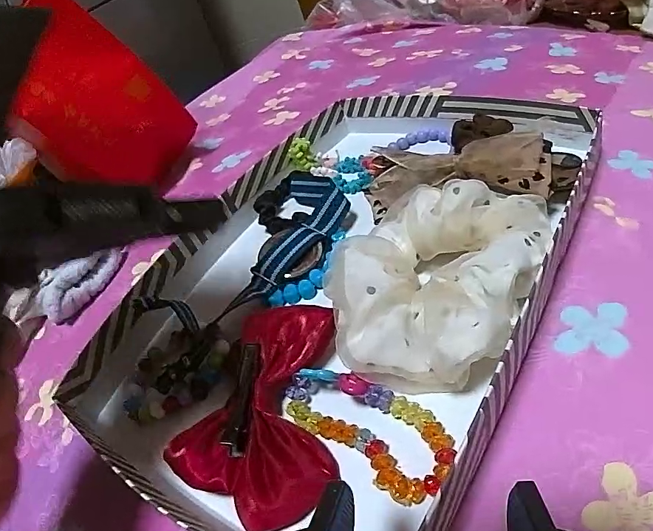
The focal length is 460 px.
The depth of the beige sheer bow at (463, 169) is 26.0 cm.
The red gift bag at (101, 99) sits 38.9 cm from the camera.
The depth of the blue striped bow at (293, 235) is 27.7 cm.
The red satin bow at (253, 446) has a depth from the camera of 18.1 cm.
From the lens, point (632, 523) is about 11.4 cm away.
